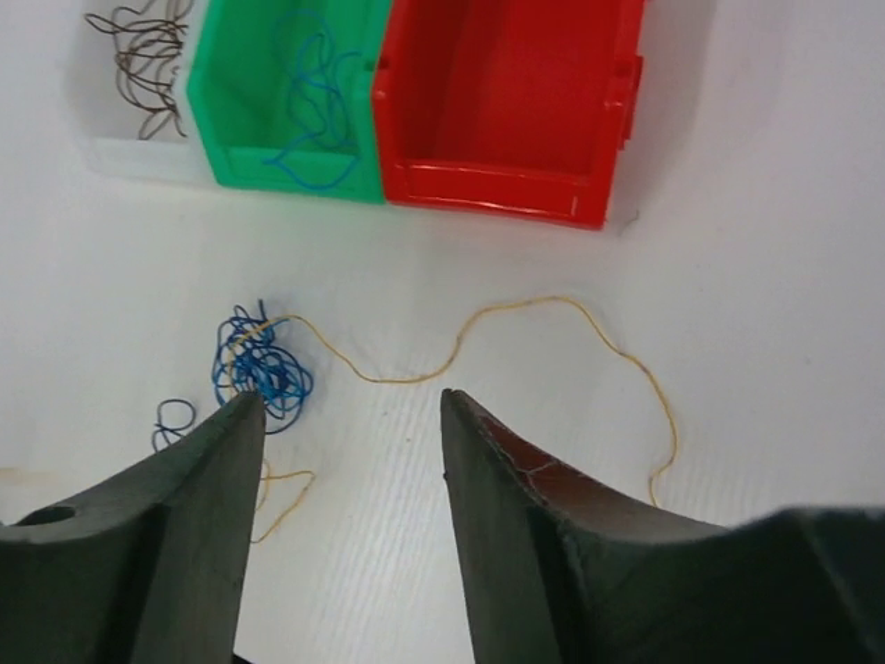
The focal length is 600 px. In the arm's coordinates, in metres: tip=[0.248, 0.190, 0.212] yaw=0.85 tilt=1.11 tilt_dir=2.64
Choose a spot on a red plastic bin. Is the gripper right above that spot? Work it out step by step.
Red plastic bin: pixel (507, 74)
Spot straight below the gripper: (500, 422)
Error right in the image ≈ 0.013 m
Error up in the image ≈ 0.205 m
Image right, in the arm's axes = (cos(yaw), sin(yaw)) = (cos(0.85), sin(0.85)) = (0.660, 0.751)
Image up, in the arm's axes = (-sin(yaw), cos(yaw)) = (-0.751, 0.660)
Move = error right * image right + error up * image up = 0.013 * (0.660, 0.751) + 0.205 * (-0.751, 0.660) = (-0.145, 0.145) m
Goal = tip + move = (0.248, 0.190) + (-0.145, 0.145) = (0.103, 0.335) m
Length of the move = sqrt((-0.145)^2 + 0.145^2) = 0.205 m
Lined up (within 0.02 m)? 0.205 >= 0.02, so no
